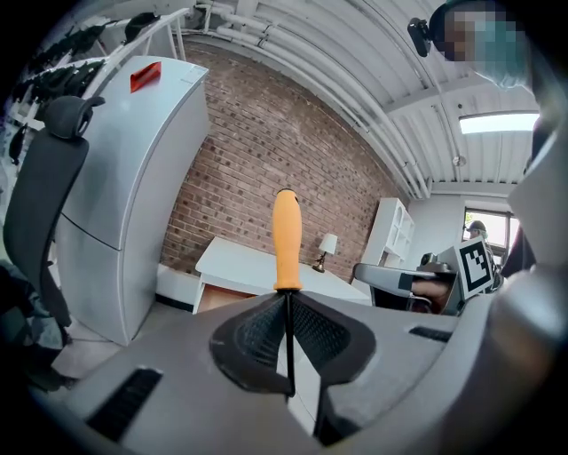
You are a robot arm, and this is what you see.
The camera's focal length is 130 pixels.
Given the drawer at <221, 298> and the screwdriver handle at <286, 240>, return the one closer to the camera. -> the screwdriver handle
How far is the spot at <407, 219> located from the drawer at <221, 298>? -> 264.3 centimetres
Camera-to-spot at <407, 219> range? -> 173.3 centimetres
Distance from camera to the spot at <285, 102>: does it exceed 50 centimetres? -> yes
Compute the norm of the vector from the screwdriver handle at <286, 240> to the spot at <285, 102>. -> 157.5 centimetres
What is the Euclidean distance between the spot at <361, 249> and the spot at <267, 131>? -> 185.7 centimetres
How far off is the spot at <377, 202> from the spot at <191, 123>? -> 228.2 centimetres
